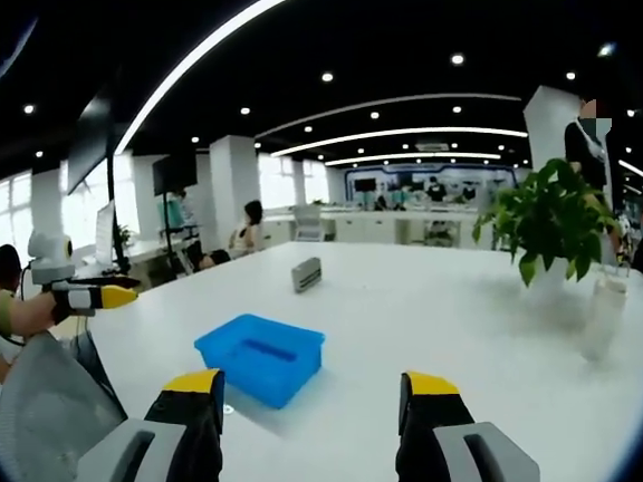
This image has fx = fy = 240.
- Is the point at [274, 194] set back farther from the camera than the point at [376, 421]?
- Yep
- Is the point at [184, 368] set back farther from the camera than the point at [248, 135]?
- Nope
- Is the point at [130, 353] set back farther from the camera than the point at [456, 135]?
- Nope
- please estimate depth for the point at [200, 210]
- About 14.1 feet
- Using depth, how far is the point at [130, 353] from the point at [184, 368]?
- About 0.5 feet
- How far is the point at [274, 194] to the point at [248, 135]?
- About 5.5 feet
- What's the 3D distance the point at [456, 135] to the point at [200, 210]?
- About 19.1 feet
